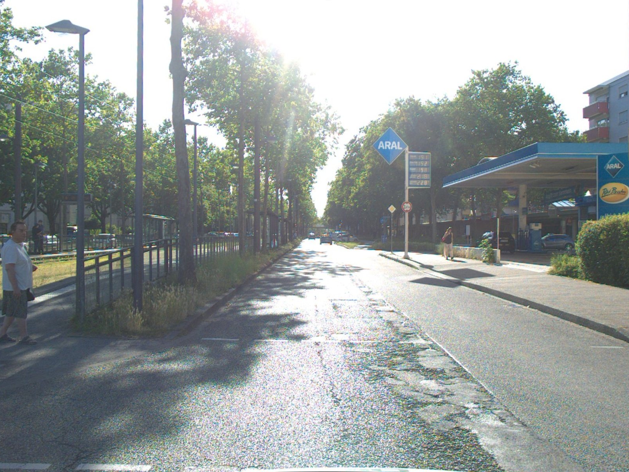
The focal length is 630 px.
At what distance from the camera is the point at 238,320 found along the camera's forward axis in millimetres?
10988

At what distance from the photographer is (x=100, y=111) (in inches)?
1621

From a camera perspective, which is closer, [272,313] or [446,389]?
[446,389]

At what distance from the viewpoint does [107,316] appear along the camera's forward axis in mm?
10090

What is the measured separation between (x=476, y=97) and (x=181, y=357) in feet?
195

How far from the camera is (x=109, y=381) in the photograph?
642cm

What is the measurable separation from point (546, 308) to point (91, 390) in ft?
32.4

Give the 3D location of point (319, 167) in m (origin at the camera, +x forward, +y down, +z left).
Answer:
(64.28, -6.59, -0.50)

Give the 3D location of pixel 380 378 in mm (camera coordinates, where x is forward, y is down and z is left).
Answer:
(6784, 1454, -710)

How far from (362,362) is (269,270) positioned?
17.9 m

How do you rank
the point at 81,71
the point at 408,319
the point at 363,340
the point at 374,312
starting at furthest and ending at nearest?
the point at 374,312
the point at 408,319
the point at 81,71
the point at 363,340

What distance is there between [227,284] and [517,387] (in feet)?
33.1

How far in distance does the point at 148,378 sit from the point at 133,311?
3125 millimetres

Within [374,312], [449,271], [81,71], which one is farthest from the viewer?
[449,271]

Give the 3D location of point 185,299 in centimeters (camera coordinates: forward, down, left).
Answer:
(1069, 101, 216)

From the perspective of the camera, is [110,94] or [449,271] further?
[110,94]

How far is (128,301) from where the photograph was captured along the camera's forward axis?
1065 centimetres

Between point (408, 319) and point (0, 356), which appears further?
point (408, 319)

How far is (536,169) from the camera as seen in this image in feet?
117

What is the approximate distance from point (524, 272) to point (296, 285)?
30.4ft

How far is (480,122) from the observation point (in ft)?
207

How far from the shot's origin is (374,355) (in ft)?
26.1

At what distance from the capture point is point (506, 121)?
60.0 m
